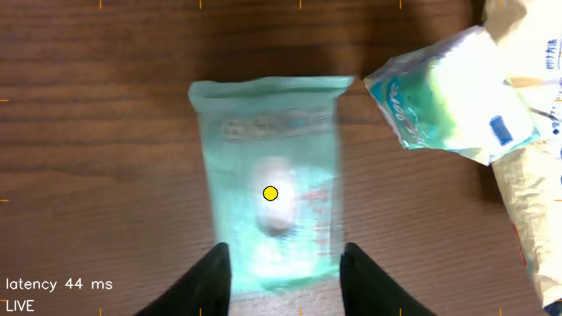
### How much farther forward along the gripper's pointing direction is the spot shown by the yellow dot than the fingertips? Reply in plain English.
Roughly 7.5 cm.

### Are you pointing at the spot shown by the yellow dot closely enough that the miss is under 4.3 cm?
Yes.

